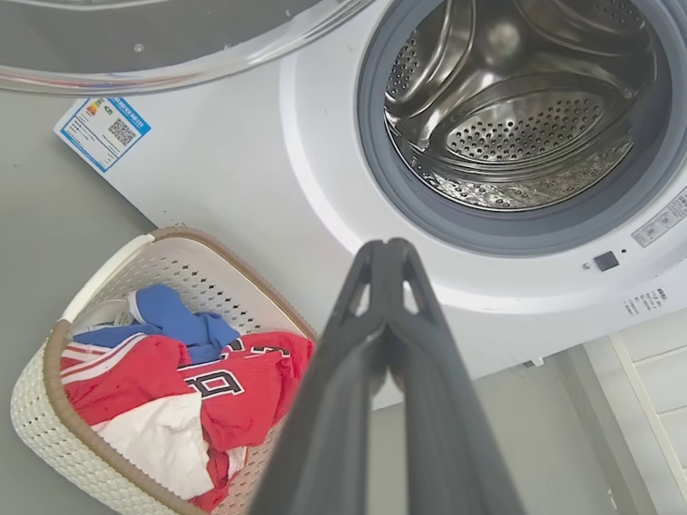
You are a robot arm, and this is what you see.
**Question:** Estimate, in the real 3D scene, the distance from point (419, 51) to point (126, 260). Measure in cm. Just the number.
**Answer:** 59

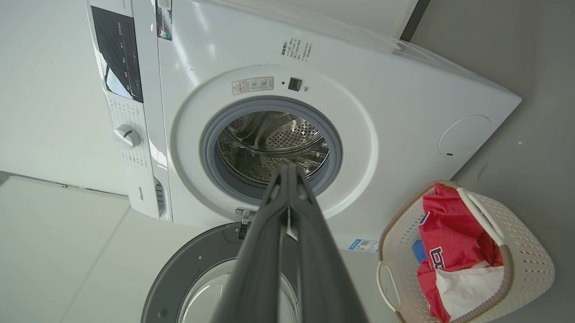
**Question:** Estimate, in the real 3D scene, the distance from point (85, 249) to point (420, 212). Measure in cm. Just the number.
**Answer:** 168

